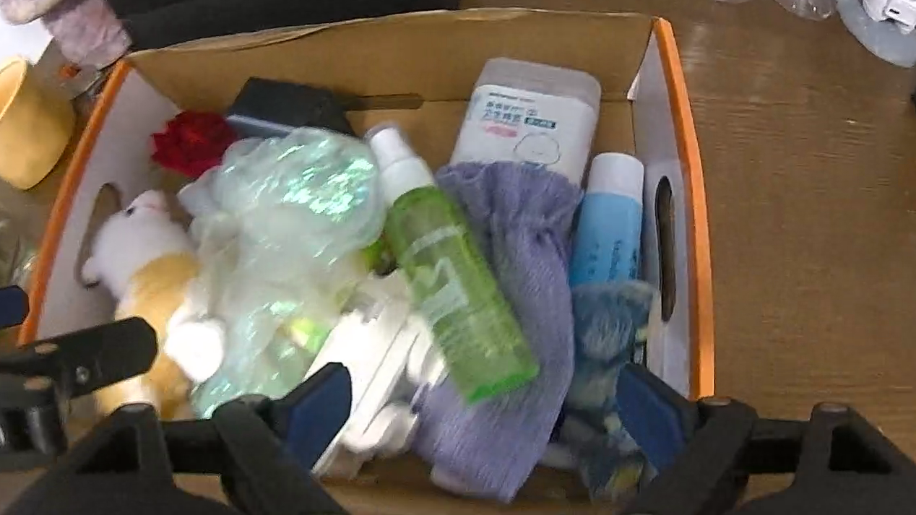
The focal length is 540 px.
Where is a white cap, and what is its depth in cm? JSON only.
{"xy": [615, 172], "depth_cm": 24.9}
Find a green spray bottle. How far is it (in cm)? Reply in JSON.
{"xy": [478, 336], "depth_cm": 19.2}
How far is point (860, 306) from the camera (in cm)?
24.1
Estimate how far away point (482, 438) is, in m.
0.195
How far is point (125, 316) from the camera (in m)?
0.215
